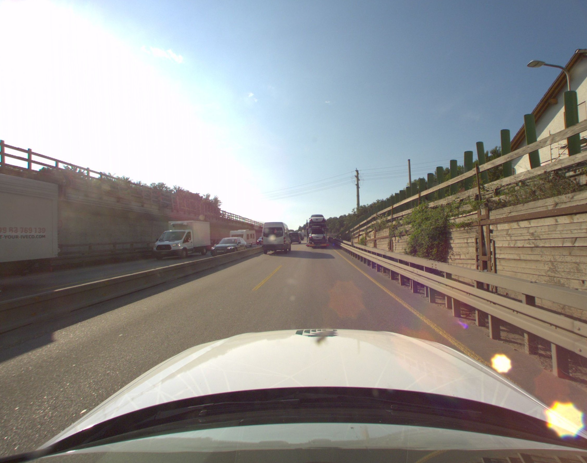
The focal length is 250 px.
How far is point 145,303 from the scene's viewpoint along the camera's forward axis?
616cm

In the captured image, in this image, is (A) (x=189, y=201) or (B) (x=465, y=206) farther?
(A) (x=189, y=201)

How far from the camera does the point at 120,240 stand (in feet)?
73.8

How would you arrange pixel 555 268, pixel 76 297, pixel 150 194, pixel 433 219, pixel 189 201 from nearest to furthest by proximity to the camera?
pixel 555 268 → pixel 76 297 → pixel 433 219 → pixel 150 194 → pixel 189 201

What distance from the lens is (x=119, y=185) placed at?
2093 centimetres

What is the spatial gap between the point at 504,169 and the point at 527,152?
92cm

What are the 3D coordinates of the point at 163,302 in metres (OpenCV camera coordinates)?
(-3.06, 1.67, 6.31)

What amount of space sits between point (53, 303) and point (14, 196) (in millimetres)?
5214

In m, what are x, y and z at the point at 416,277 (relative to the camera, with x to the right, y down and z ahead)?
(3.06, 1.12, 6.03)

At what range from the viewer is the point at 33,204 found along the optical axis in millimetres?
8888

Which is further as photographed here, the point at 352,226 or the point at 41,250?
the point at 352,226

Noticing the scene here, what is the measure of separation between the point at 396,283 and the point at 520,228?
12.8 ft

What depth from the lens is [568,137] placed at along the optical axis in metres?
3.91

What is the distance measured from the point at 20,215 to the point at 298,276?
8898 millimetres

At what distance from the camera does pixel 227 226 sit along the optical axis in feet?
155

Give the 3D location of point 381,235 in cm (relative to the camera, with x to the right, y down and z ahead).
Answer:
(463, 22, 1284)

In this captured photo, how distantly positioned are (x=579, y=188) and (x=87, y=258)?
63.9 feet

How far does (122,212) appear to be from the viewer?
21854mm

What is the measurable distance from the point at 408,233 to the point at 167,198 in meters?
25.6

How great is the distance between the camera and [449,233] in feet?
21.7

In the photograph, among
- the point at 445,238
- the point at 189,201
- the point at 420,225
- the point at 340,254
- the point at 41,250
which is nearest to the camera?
the point at 445,238

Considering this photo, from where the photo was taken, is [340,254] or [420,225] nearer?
[420,225]

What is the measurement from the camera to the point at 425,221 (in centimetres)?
783
